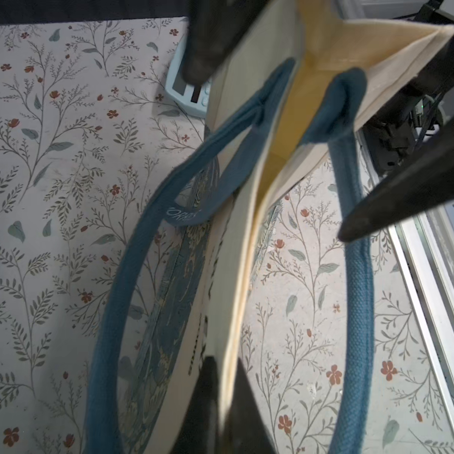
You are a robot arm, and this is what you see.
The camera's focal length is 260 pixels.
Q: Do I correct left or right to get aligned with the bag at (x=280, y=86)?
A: Right, as far as I can tell.
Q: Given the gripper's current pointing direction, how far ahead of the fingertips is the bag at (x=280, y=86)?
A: I'd say 3.7 centimetres.
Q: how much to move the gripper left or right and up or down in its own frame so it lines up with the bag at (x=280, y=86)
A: The gripper should go 2.0 centimetres to the right and 8.8 centimetres up.
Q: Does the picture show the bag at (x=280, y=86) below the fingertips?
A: No.
